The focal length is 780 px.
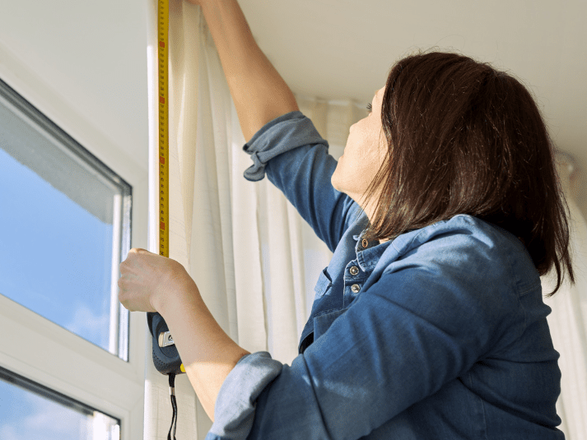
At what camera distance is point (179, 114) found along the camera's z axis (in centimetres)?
174

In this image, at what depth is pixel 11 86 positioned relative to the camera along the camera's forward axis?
1957mm

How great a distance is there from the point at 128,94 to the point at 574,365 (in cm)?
168

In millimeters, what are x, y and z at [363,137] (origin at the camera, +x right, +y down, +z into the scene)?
(124, -147, 1382)

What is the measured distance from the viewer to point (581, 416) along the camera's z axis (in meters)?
2.54

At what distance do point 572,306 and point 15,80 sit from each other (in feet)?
6.30

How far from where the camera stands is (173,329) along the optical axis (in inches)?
41.7

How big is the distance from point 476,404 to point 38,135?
147cm

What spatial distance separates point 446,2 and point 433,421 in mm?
1532

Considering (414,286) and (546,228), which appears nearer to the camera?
(414,286)

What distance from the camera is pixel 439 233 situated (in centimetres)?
103

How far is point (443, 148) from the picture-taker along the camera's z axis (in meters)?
1.14

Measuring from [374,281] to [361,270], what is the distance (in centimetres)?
14

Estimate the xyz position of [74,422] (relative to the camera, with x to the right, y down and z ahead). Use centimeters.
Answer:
(-51, 47, 181)

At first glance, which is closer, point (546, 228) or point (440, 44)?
point (546, 228)

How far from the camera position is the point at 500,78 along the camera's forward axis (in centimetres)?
124

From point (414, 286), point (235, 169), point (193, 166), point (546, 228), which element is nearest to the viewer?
point (414, 286)

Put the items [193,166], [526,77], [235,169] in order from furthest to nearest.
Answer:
1. [526,77]
2. [235,169]
3. [193,166]

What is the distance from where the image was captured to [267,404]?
0.89 m

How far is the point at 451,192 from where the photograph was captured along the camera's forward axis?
1.11 meters

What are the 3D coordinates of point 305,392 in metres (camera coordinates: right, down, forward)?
(0.01, 0.20, 0.89)

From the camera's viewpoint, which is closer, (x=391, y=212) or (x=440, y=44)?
(x=391, y=212)

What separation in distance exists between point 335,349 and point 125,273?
435mm
